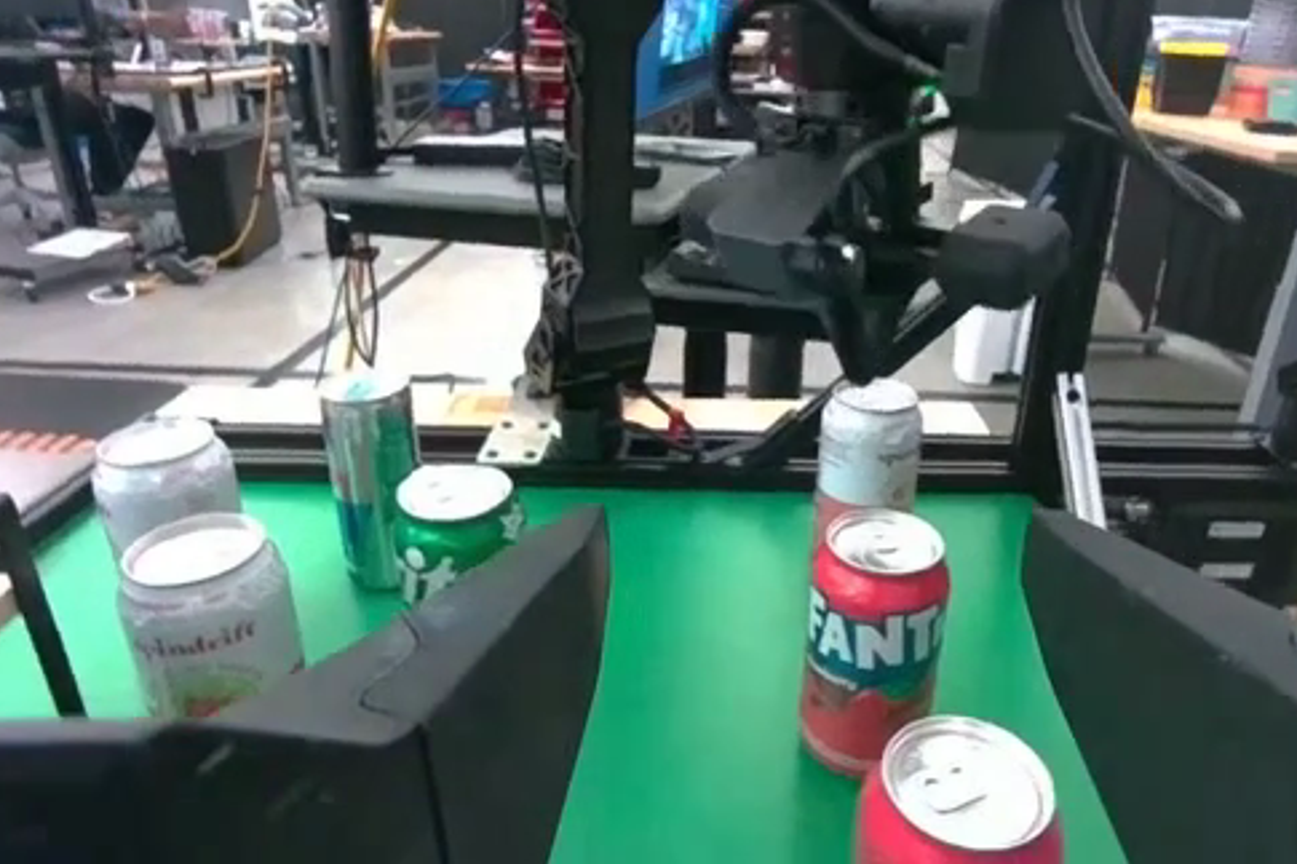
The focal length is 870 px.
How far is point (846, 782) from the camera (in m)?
0.43
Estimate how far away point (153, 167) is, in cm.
425.0
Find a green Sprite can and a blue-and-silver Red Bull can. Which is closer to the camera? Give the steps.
Green Sprite can: at (461, 514), depth ≈ 41.2 cm
Blue-and-silver Red Bull can: at (367, 397), depth ≈ 51.1 cm
Depths: 41.2 < 51.1
Closer to the camera: green Sprite can
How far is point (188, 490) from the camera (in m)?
0.46
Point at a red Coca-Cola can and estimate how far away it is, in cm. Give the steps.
Pixel: (956, 801)
Endpoints: (862, 791), (1054, 791)
Apparent size = 1054 - 862 = 192 px
Real size ≈ 6.1 cm
Depth = focal length · real size / apparent size = 870 · 6.1 / 192 = 27.6 cm
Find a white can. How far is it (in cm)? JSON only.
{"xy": [207, 595], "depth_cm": 36.2}
